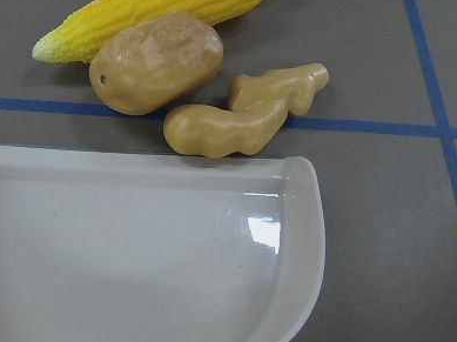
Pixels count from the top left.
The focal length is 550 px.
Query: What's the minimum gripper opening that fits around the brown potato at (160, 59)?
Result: 2.0 inches.
